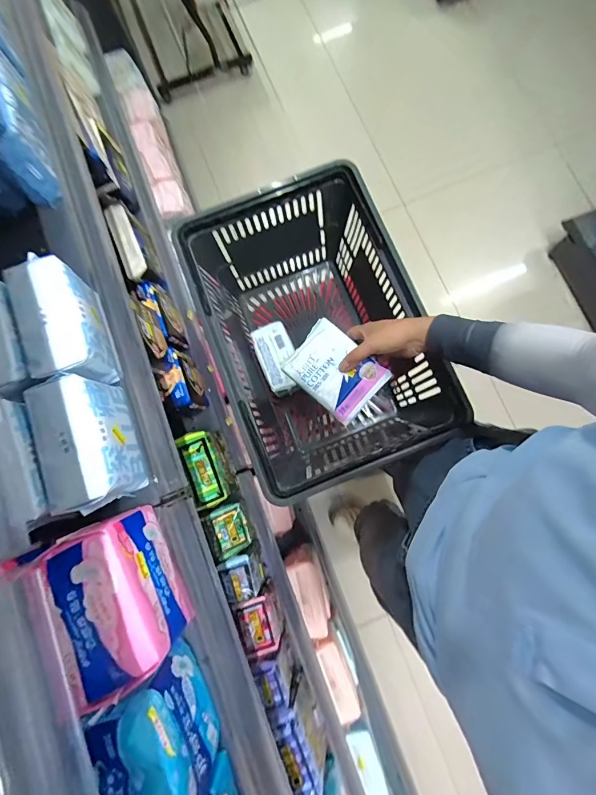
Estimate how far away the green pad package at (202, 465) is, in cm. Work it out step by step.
Edge pixels: (193, 432), (219, 505)
Actual size ≈ 13.6 cm
Size in the image = √((219 − 193)² + (505 − 432)²) = 77 px
Focal length ≈ 380 px
Distance from the camera = focal length × actual size / size in the image = 380 × 13.6 / 77 = 67.1 cm
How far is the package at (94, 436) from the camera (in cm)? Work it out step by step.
Edge pixels: (69, 374), (103, 506)
Actual size ≈ 13.0 cm
Size in the image = √((103 − 69)² + (506 − 374)²) = 136 px
Distance from the camera = focal length × actual size / size in the image = 380 × 13.0 / 136 = 36.3 cm
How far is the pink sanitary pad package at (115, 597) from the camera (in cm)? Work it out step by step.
Edge pixels: (83, 529), (145, 680)
Actual size ≈ 14.5 cm
Size in the image = √((145 − 83)² + (680 − 529)²) = 163 px
Distance from the camera = focal length × actual size / size in the image = 380 × 14.5 / 163 = 33.8 cm
